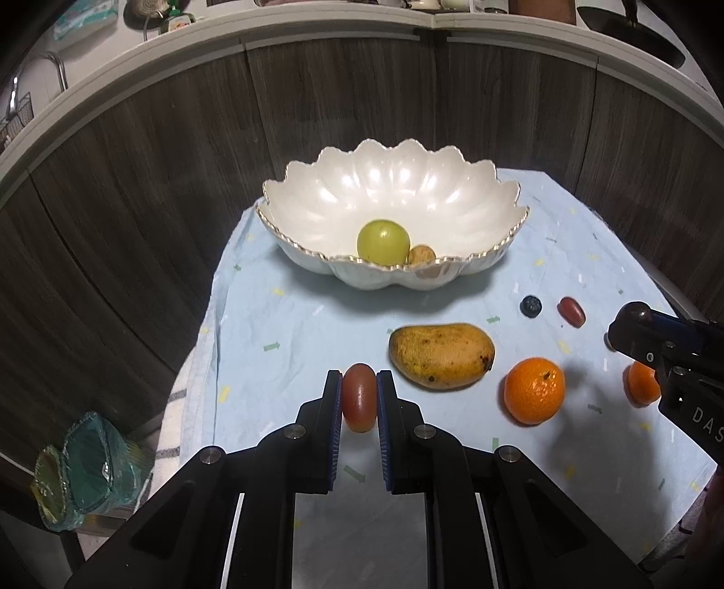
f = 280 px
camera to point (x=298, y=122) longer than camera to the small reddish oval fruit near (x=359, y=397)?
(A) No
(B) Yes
B
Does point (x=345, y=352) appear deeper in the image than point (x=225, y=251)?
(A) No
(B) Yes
A
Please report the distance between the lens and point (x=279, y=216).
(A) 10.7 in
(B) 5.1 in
A
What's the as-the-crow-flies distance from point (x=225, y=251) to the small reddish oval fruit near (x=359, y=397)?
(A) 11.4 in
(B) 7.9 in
A
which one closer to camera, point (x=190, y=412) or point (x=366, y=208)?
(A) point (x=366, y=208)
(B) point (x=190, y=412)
B
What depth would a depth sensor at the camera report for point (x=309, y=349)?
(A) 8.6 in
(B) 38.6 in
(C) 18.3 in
A
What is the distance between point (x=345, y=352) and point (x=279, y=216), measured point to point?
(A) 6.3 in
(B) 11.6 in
A
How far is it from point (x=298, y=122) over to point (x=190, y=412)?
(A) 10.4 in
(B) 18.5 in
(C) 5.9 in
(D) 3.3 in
B
